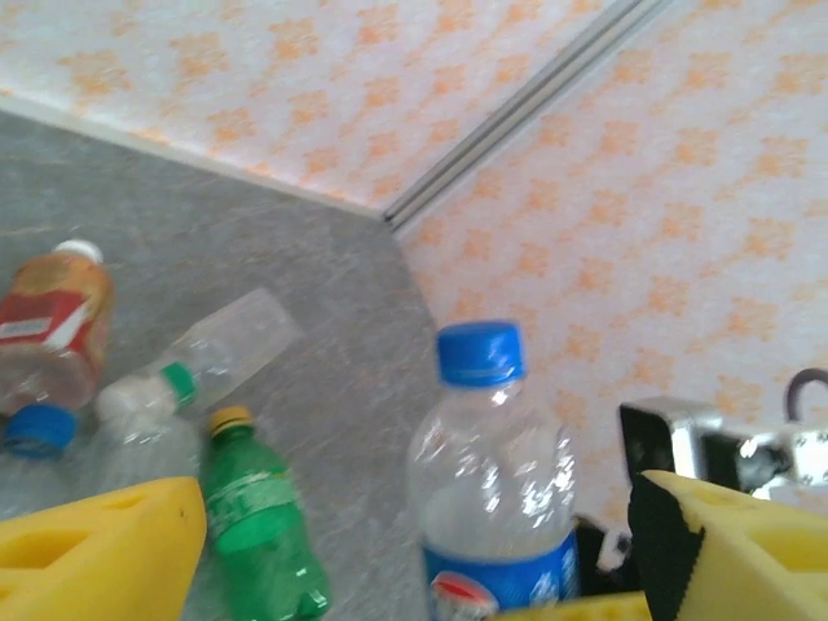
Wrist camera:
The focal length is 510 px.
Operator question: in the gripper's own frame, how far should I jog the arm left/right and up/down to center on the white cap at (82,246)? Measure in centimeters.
Left: 24.1 cm, then down: 4.5 cm.
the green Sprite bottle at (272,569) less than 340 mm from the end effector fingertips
Yes.
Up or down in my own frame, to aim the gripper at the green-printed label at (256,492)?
Down.
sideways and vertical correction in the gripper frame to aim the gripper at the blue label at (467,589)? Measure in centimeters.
Right: 1.8 cm, then down: 8.3 cm.
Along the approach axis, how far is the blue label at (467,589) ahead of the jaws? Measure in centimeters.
Roughly 4.2 cm.
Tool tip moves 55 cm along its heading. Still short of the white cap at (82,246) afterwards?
No.
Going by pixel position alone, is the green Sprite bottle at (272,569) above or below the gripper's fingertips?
Below.
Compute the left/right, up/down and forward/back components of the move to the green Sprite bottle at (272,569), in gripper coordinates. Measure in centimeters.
Left: 8.7 cm, then down: 20.9 cm, then forward: 14.2 cm.
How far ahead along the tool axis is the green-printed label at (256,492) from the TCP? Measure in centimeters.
Roughly 17.8 cm.
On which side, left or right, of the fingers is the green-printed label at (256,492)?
Left.
